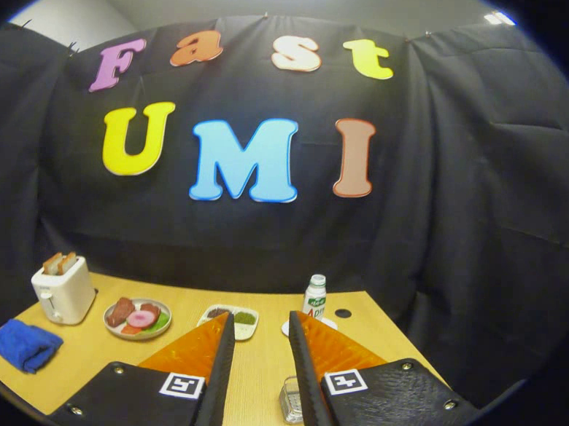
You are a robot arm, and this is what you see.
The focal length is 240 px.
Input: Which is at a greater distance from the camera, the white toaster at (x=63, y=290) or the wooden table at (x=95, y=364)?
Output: the white toaster
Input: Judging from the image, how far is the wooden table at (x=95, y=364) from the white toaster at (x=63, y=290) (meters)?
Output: 0.231 m
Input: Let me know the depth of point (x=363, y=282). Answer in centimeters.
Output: 85.3 cm
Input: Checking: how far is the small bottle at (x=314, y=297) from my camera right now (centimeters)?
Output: 54.6 cm
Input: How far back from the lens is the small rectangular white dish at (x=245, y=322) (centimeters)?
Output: 58.0 cm
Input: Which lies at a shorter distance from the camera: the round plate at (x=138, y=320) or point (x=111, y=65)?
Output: the round plate at (x=138, y=320)
